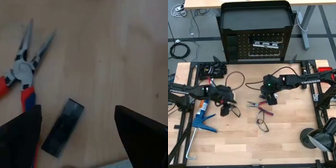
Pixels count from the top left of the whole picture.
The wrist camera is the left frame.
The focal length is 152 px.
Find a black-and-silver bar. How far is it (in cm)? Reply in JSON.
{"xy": [63, 127], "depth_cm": 17.2}
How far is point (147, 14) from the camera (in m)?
0.24
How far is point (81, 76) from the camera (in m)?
0.20
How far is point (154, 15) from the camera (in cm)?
24.3
